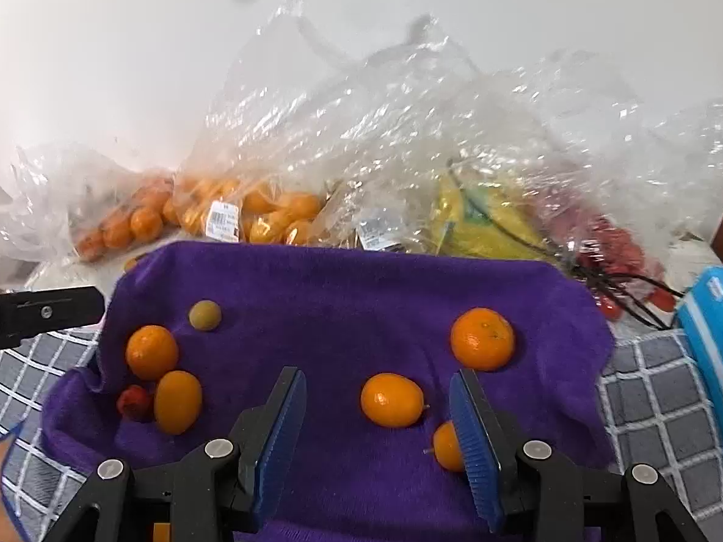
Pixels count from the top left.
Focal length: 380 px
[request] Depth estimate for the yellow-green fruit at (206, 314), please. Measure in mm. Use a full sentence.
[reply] The yellow-green fruit at (206, 314) has a depth from the camera of 265 mm.
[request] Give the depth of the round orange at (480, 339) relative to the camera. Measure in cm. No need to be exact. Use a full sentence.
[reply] The round orange at (480, 339) appears at a camera distance of 23 cm.
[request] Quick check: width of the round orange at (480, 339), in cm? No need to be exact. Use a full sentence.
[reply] The round orange at (480, 339) measures 4 cm across.
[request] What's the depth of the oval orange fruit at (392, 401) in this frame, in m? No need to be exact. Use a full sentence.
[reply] In this image, the depth of the oval orange fruit at (392, 401) is roughly 0.20 m.
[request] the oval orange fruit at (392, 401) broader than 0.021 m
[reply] yep
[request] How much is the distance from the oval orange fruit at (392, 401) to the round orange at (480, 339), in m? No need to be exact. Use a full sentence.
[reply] The oval orange fruit at (392, 401) and the round orange at (480, 339) are 0.07 m apart.
